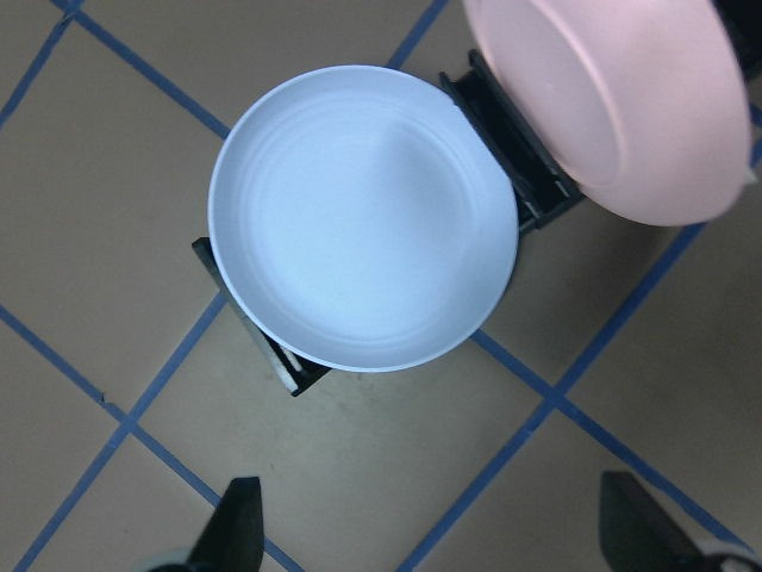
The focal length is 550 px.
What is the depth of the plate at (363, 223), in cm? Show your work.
Actual span: about 19.8 cm
Edges: (268, 93), (449, 348)
Span in the image = sqrt((449 - 268)^2 + (348 - 93)^2) = 313 px
Depth = focal length * actual span / span in the image = 550 * 19.8 / 313 = 34.8 cm
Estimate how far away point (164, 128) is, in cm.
43.3
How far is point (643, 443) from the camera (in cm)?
39.9
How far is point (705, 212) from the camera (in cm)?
24.4
